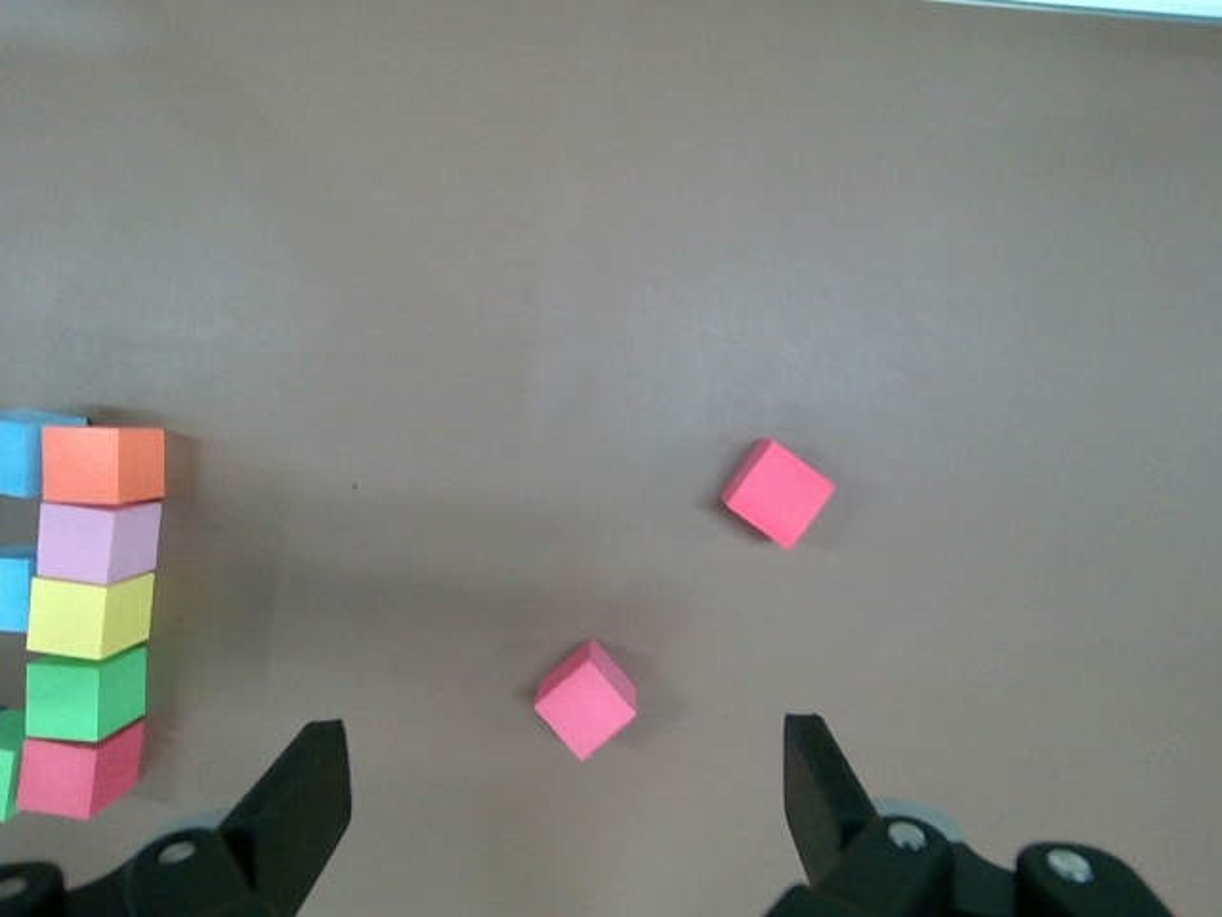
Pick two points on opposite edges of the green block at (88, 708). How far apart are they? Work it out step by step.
Actual size ≈ 6.7 cm
Edge pixels: (84, 660), (91, 742)
Apparent size = √((91 - 84)² + (742 - 660)²) = 82 px
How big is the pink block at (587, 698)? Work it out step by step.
Actual size ≈ 7.4 cm
Edge pixels: (552, 729), (622, 670)
Apparent size = √((622 - 552)² + (729 - 670)²) = 92 px
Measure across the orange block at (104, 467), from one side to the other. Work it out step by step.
Actual size ≈ 6.1 cm
Edge pixels: (104, 428), (104, 505)
Apparent size = 505 - 428 = 77 px
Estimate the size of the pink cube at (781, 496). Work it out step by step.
Actual size ≈ 6.7 cm
Edge pixels: (741, 467), (812, 518)
Apparent size = √((812 - 741)² + (518 - 467)²) = 87 px
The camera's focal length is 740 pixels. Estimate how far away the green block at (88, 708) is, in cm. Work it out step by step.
Distance = focal length · actual size / apparent size = 740 · 6.7 / 82 = 60.5 cm
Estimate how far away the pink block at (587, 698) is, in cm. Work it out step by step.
Distance = focal length · actual size / apparent size = 740 · 7.4 / 92 = 59.5 cm
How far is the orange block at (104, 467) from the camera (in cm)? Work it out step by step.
Distance = focal length · actual size / apparent size = 740 · 6.1 / 77 = 58.6 cm
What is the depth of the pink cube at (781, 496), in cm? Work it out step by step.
Distance = focal length · actual size / apparent size = 740 · 6.7 / 87 = 57.0 cm
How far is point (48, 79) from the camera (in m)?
0.63
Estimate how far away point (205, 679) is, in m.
0.65
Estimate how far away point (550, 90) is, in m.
0.61
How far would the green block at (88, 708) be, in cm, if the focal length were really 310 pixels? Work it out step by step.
Distance = focal length · actual size / apparent size = 310 · 6.7 / 82 = 25.3 cm
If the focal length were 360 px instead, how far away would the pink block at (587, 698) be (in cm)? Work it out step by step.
Distance = focal length · actual size / apparent size = 360 · 7.4 / 92 = 29.0 cm
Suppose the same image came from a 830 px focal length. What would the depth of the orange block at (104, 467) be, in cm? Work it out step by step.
Distance = focal length · actual size / apparent size = 830 · 6.1 / 77 = 65.8 cm
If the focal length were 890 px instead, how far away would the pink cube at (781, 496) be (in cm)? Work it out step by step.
Distance = focal length · actual size / apparent size = 890 · 6.7 / 87 = 68.5 cm
